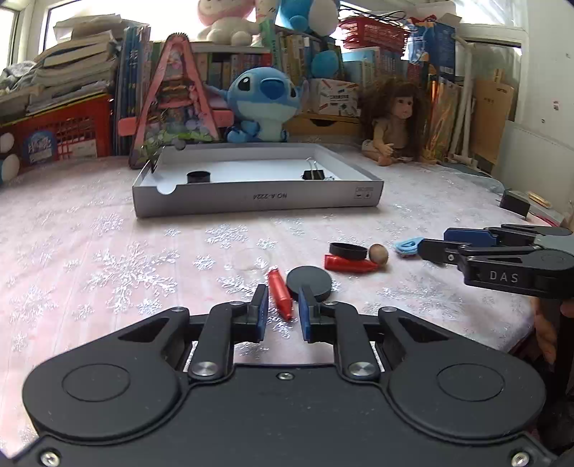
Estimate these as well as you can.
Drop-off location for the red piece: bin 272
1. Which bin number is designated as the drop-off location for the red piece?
The designated drop-off location is bin 272.
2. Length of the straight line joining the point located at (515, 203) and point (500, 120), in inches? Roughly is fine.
Around 17 inches
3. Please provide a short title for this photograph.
Robot Gripper at a Cluttered Table
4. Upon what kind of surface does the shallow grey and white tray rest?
A white patterned tablecloth
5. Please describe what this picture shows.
A black gripper reaches over a patterned white table holding small red, black and brown objects and a shallow tray, with plush toys, a doll and books in the background.
